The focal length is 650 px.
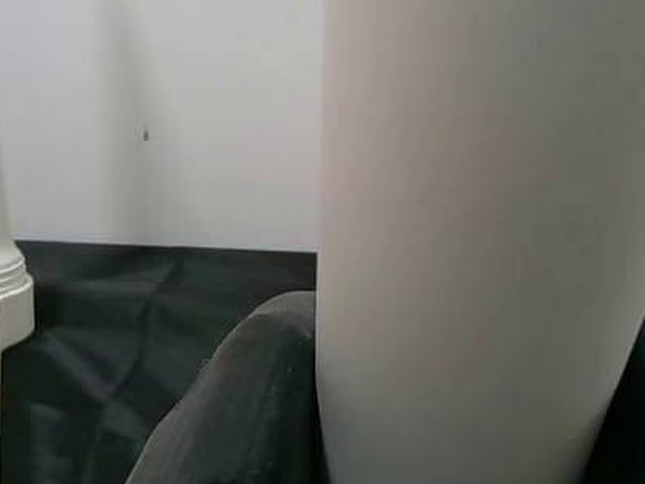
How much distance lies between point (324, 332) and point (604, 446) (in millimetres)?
35

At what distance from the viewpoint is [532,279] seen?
55 mm

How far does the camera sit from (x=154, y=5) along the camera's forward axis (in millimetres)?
545

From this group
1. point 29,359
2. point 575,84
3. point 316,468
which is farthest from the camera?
point 29,359

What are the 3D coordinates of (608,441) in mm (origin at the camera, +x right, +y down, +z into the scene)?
(32, 22, 69)

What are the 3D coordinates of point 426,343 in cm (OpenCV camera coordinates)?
(1.0, 1.0, 5.9)

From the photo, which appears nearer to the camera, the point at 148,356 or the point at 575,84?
the point at 575,84

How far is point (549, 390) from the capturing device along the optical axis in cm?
6.0

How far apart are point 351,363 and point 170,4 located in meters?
0.537

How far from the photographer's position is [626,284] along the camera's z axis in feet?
0.190

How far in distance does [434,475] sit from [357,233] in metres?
0.027

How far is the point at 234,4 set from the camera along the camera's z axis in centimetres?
54.5

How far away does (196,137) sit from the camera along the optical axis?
0.572 m

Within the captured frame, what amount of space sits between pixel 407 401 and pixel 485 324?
12 mm

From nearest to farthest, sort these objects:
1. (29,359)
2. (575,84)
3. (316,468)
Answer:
(575,84)
(316,468)
(29,359)

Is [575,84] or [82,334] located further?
[82,334]

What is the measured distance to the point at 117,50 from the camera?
0.556 meters

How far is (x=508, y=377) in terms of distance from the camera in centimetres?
5.9

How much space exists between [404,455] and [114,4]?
557 mm

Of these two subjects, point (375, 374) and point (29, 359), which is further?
point (29, 359)

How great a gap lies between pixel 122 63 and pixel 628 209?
1.835 feet

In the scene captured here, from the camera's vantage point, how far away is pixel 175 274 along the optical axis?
567mm

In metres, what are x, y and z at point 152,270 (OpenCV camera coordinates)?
(-0.145, 0.024, 0.573)
